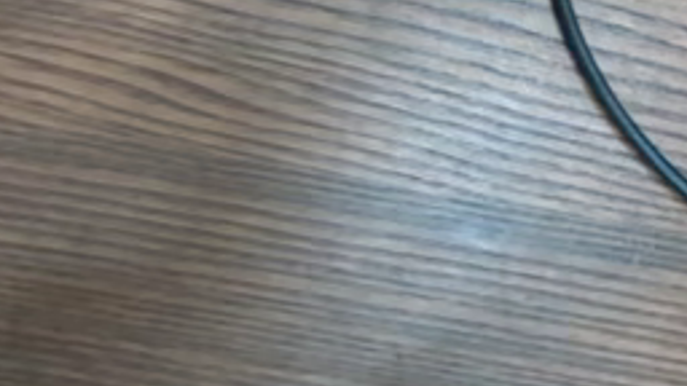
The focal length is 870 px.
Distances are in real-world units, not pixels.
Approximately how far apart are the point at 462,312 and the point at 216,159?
0.073 m

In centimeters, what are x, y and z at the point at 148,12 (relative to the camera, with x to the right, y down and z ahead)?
(-4.7, -4.4, 21.9)

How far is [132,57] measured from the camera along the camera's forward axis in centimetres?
21.9

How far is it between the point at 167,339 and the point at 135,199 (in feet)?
0.116

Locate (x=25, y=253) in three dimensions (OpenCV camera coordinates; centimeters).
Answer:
(-7.7, 1.5, 21.8)

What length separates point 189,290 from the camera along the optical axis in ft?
0.718

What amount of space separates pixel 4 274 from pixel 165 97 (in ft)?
0.192

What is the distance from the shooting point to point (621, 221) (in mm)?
222

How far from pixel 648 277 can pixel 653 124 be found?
4.0 centimetres

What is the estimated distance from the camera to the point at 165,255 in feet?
0.718

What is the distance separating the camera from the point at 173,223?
0.219 m

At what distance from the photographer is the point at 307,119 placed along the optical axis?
22.0 centimetres

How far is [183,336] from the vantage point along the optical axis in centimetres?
21.9

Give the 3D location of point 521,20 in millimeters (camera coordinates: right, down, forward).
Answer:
(46, -44, 222)

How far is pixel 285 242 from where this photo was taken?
8.65 inches

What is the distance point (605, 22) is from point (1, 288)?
16.5 cm

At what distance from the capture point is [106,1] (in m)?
0.218

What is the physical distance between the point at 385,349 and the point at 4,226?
98mm
